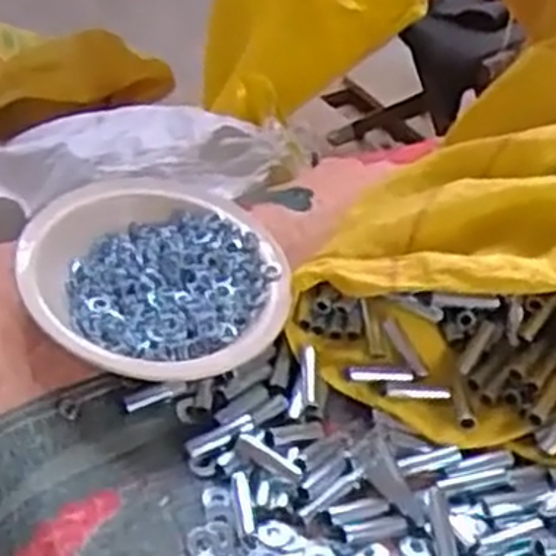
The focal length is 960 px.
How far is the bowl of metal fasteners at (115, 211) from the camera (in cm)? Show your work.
Endpoints: (14, 278), (290, 278)
True size ≈ 18.1 cm
Size in pixels = 290 - 14 = 276 px
Depth = focal length * true size / size in pixels = 960 * 18.1 / 276 = 63.0 cm
